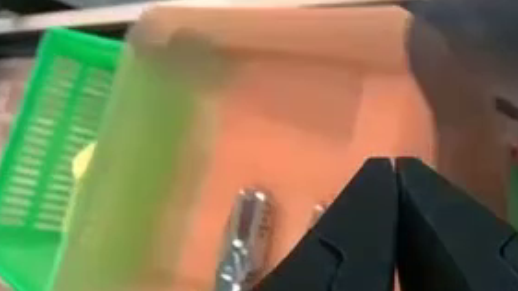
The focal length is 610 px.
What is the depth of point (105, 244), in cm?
32.8
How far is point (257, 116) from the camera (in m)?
0.336
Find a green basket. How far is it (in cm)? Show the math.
Location: (23, 229)
Opposite edges: (8, 285), (81, 33)
Size in pixels = √((81 - 8)² + (285 - 33)²) = 262 px
Actual size ≈ 15.6 cm
Depth = focal length × actual size / size in pixels = 610 × 15.6 / 262 = 36.3 cm
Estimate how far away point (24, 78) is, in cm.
53.0
